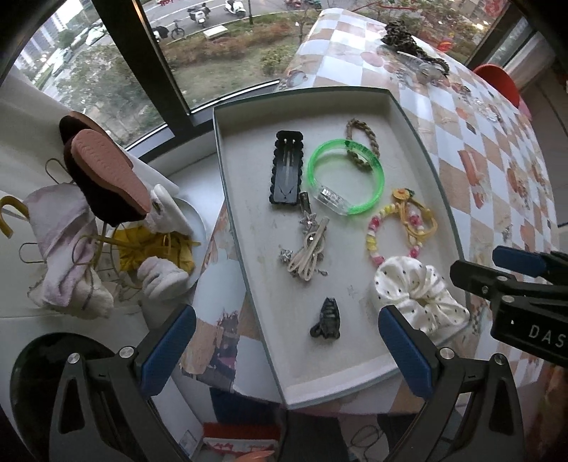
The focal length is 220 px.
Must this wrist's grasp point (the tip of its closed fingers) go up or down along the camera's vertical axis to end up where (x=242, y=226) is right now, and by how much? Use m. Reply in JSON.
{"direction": "up", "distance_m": 0.050}

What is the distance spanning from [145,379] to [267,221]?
0.544 feet

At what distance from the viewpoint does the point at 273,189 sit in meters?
0.200

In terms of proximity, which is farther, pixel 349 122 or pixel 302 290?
pixel 349 122

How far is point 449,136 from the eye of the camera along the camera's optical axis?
239mm

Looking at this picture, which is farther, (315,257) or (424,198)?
(424,198)

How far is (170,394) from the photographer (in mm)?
594

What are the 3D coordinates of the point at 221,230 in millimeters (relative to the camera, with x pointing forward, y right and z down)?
(214, -66, -13)

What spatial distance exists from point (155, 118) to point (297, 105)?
123.9cm

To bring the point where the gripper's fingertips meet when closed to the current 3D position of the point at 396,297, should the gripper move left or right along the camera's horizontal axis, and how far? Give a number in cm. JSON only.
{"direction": "right", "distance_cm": 9.6}

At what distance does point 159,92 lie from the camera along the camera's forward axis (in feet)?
1.403

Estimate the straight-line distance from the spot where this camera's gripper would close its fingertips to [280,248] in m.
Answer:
0.074

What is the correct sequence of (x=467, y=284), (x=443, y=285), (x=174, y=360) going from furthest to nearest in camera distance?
(x=443, y=285) > (x=467, y=284) > (x=174, y=360)

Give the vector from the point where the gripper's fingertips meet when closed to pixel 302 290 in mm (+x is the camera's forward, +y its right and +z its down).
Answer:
(63, 15, 8)

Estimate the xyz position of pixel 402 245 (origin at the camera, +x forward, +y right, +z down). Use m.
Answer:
(0.202, 0.119, 0.003)

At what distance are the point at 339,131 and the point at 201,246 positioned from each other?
67.4 cm

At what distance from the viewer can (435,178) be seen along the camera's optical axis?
18.8 centimetres

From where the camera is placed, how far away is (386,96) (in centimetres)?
20.6

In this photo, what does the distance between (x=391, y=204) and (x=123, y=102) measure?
1.911 m

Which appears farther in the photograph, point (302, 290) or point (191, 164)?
point (191, 164)

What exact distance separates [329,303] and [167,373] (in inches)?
5.72

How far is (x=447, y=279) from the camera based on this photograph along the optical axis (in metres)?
0.196

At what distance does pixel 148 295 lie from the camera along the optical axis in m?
0.501

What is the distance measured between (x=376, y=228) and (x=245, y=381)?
19.9 cm

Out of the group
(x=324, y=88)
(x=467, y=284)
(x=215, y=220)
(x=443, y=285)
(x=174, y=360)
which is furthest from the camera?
(x=215, y=220)

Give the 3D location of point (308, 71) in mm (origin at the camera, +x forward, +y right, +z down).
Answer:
(242, 31, -245)

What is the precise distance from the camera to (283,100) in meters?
0.198
